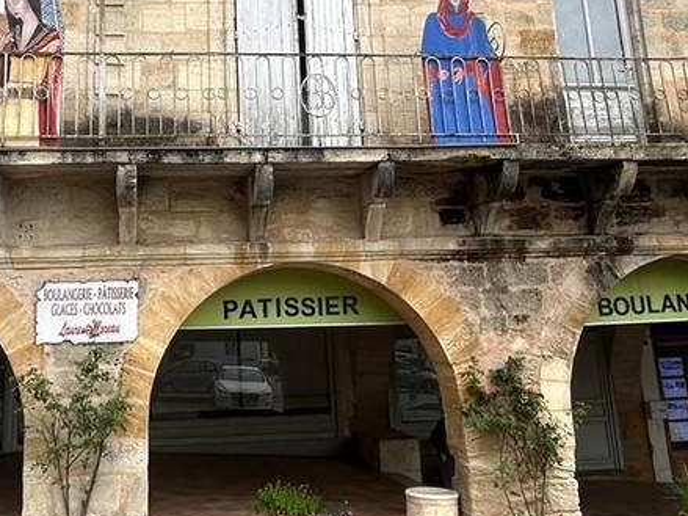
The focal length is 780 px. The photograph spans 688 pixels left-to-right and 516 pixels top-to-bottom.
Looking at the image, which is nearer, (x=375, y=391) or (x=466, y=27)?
(x=466, y=27)

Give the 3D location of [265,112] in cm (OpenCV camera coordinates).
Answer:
(-70, -130, 690)

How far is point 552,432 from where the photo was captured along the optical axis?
23.4 feet

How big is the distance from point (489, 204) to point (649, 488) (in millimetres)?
5722

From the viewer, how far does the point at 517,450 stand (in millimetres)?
7137

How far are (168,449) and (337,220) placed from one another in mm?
6717

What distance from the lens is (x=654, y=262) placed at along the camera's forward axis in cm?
798

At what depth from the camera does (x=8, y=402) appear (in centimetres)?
1166

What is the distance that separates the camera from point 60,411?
6173 millimetres

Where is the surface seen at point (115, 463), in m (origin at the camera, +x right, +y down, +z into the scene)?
(-1.85, 1.63, 6.34)

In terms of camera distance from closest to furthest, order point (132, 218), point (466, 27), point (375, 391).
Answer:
point (132, 218)
point (466, 27)
point (375, 391)

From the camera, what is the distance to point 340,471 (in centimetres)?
1139

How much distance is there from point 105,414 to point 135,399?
29 centimetres

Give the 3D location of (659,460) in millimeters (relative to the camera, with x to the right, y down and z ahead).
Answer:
(3922, 2504, 11726)

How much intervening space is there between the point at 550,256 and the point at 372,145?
189 cm

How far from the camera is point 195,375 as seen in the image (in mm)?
12423

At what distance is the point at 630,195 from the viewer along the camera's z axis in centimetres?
760

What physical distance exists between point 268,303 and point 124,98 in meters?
2.25

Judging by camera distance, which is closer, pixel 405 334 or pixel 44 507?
pixel 44 507

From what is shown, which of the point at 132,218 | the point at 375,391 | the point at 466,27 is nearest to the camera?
the point at 132,218

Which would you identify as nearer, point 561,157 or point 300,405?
point 561,157

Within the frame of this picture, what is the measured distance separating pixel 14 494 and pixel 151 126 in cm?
467

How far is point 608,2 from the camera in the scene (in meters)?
8.22
